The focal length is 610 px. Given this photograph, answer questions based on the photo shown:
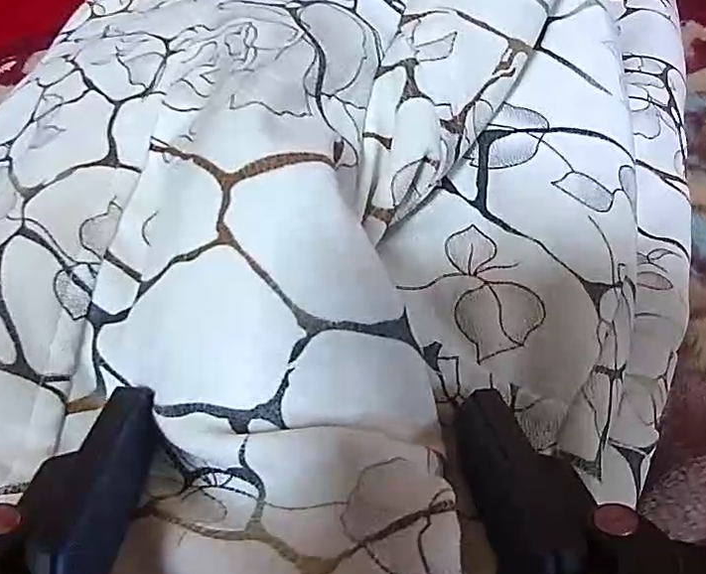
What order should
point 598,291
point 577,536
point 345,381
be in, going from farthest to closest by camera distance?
point 598,291 > point 345,381 > point 577,536

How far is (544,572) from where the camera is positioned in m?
0.07

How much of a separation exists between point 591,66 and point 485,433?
0.11 meters

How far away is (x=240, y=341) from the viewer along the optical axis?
104 millimetres

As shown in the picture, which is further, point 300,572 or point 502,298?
point 502,298

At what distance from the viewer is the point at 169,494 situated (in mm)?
100

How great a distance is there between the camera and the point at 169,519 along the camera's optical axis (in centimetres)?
9.6

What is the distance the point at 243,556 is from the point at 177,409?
0.094ft

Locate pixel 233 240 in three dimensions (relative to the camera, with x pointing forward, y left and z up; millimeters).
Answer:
(109, 21, 8)

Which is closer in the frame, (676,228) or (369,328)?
(369,328)

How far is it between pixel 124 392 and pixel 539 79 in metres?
0.12

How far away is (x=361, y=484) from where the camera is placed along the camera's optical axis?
0.10 m

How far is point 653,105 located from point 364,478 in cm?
15.2

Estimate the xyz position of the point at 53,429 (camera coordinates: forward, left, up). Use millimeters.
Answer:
(117, 63, -32)

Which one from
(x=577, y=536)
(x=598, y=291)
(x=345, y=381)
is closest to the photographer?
(x=577, y=536)

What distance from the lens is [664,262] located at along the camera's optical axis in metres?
0.15

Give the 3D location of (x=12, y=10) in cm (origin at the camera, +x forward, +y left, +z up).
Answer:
(45.4, 30.9, 24.9)

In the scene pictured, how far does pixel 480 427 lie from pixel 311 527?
33mm

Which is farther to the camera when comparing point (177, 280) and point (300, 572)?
point (177, 280)

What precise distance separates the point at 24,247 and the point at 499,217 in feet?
0.36

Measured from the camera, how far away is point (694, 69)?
232 mm

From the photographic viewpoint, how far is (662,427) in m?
0.15

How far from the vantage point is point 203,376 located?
10.4cm
